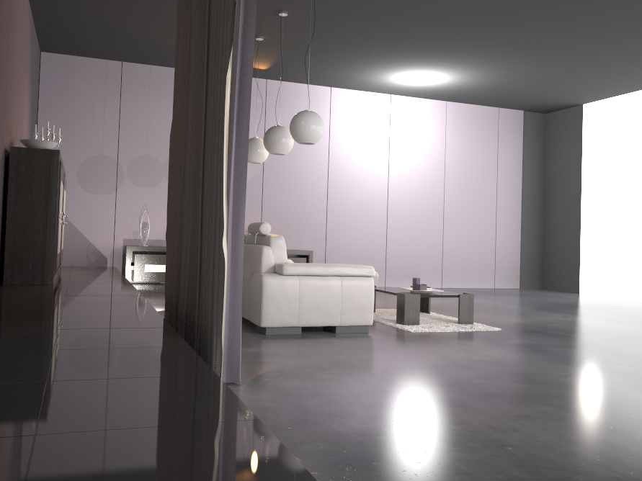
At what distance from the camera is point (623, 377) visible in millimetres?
3714

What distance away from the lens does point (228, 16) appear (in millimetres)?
2722

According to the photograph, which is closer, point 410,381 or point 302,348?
point 410,381

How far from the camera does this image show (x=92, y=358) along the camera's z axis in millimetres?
2230

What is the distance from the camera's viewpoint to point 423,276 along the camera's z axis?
1007cm

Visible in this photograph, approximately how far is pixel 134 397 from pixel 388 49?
6.47 metres

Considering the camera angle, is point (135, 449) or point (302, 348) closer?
point (135, 449)

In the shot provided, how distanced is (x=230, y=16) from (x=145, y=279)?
5.94m

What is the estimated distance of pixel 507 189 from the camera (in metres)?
10.6

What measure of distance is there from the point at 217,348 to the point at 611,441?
5.27ft

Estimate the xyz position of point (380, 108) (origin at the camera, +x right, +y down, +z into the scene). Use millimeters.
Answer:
(921, -2038, 9763)

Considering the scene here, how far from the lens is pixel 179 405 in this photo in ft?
5.46

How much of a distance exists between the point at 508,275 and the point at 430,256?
1510mm

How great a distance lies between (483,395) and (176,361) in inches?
64.1

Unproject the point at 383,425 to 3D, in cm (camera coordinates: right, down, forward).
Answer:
(25, 74, 259)

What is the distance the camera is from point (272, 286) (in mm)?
4797

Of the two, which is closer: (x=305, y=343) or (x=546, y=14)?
(x=305, y=343)

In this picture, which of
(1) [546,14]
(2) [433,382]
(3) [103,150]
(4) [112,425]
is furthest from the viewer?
(3) [103,150]

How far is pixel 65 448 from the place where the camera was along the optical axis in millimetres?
1308

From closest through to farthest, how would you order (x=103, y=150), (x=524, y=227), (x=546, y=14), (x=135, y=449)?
(x=135, y=449)
(x=546, y=14)
(x=103, y=150)
(x=524, y=227)

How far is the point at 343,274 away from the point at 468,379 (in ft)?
5.54

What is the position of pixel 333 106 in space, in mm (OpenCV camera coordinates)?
(184, -2014, 9490)

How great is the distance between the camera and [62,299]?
4045 millimetres
